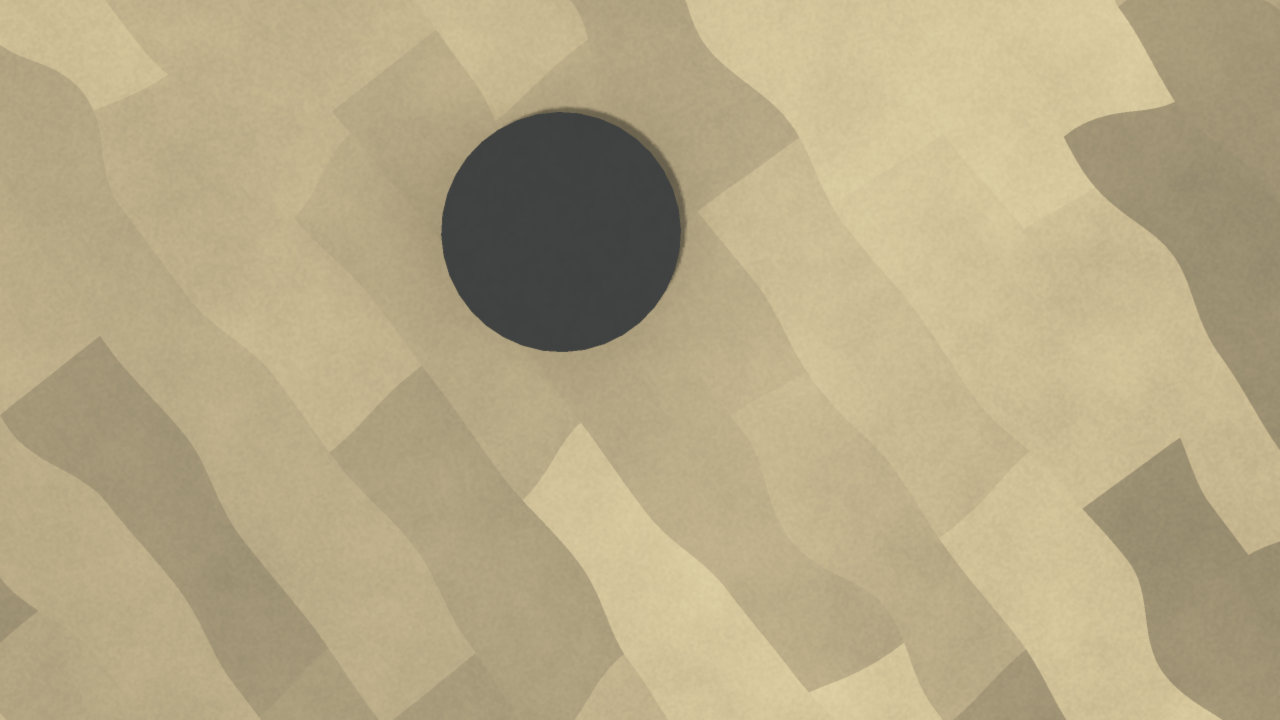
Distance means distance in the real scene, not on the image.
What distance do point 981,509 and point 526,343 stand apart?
0.084m

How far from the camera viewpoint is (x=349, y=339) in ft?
1.250

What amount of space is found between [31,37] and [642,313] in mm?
114

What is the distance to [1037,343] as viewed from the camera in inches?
14.99

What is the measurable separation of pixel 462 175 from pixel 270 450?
0.199 feet

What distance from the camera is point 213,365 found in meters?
0.381

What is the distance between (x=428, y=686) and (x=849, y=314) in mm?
96

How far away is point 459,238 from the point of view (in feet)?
1.187

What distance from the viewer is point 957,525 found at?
1.256 ft

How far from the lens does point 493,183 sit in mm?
361

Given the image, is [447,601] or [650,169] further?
[447,601]

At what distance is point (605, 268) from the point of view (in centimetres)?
36.2

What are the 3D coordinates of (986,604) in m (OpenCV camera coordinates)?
(0.059, 0.042, 0.384)

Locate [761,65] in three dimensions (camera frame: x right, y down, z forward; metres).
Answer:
(0.020, -0.050, 0.378)

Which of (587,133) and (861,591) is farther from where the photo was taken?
(861,591)

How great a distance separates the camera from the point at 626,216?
361 millimetres
